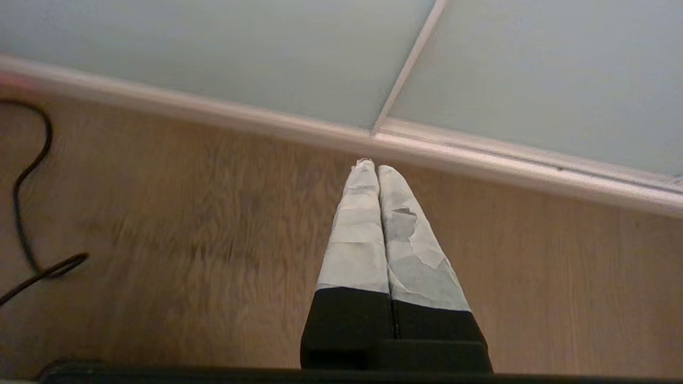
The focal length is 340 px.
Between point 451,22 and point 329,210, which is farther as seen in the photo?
point 329,210

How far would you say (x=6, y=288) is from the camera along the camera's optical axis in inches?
24.47

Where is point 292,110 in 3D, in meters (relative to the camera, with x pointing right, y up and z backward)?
(-0.104, 0.177, -0.717)

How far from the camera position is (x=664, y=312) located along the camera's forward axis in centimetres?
84.7

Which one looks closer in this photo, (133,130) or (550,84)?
(550,84)

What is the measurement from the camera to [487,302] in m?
0.769

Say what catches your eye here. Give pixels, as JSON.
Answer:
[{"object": "black cable", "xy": [18, 214]}]

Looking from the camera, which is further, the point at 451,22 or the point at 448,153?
the point at 448,153

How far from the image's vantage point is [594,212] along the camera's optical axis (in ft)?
2.930

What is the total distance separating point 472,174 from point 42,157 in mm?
953

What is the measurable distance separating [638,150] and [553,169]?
164 mm

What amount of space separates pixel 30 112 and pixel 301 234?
632mm

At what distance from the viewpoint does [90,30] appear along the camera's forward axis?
56.0cm

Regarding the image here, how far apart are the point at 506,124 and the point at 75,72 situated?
2.904 ft

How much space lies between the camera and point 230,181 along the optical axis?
745mm

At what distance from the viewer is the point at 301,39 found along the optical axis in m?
0.519

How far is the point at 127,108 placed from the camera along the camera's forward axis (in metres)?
0.754

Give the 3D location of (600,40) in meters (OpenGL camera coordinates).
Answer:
(0.357, 0.213, -0.464)
